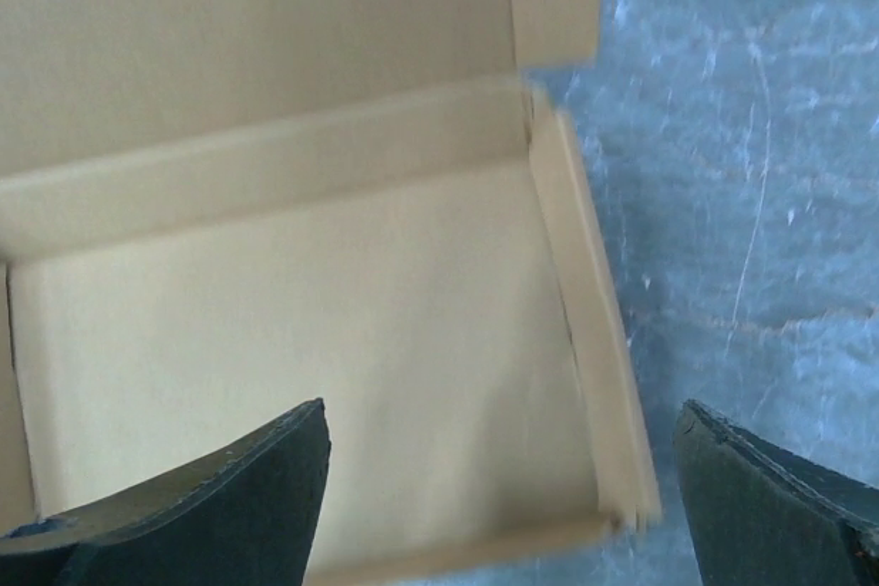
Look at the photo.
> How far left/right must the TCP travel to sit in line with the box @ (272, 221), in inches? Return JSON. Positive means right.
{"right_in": -3.5}
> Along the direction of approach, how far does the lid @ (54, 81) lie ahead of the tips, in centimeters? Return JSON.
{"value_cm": 9.1}
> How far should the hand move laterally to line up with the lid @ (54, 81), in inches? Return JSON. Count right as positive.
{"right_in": -5.2}
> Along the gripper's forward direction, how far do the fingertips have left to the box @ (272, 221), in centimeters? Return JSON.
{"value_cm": 10.7}
